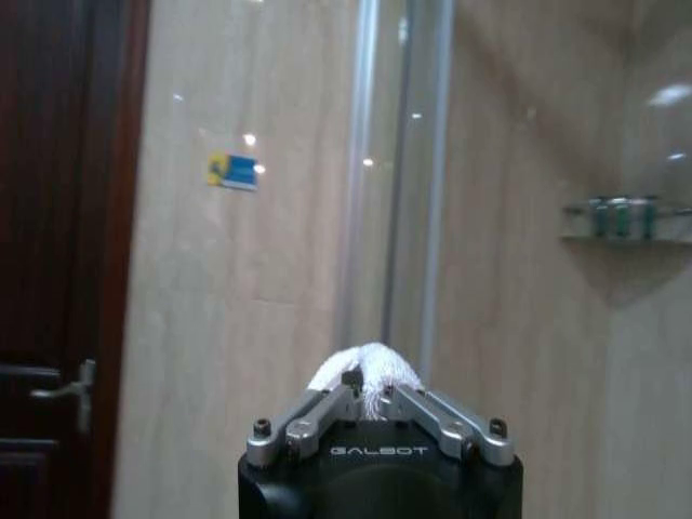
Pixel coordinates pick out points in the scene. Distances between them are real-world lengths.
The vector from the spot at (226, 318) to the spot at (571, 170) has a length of 40.1in.
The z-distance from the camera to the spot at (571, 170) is 40.6in.
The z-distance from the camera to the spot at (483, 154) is 38.7in.
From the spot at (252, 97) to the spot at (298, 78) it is 4.8in.
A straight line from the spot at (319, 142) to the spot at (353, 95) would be 4.9in long.
